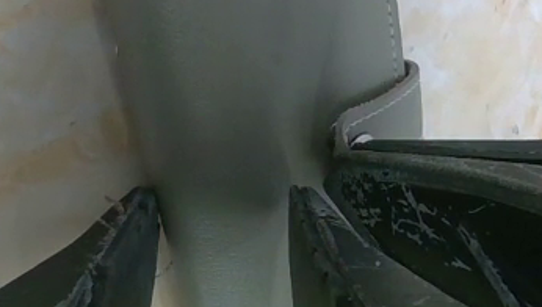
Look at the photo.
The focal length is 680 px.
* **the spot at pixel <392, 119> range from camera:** 0.164 metres
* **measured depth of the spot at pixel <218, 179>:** 0.148 metres
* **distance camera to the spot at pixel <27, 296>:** 0.085 metres
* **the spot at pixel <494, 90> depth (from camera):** 0.231 metres
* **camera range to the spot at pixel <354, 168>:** 0.148 metres
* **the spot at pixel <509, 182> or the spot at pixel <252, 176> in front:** the spot at pixel <509, 182>
